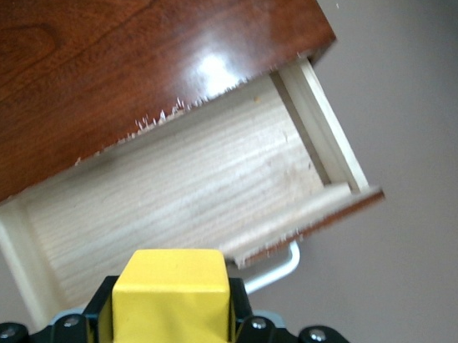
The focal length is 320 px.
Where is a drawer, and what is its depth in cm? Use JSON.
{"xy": [240, 174], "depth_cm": 33.9}
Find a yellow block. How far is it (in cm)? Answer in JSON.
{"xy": [172, 293], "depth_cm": 13.5}
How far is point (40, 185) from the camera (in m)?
0.257
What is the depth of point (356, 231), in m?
0.460
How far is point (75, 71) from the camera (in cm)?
25.9
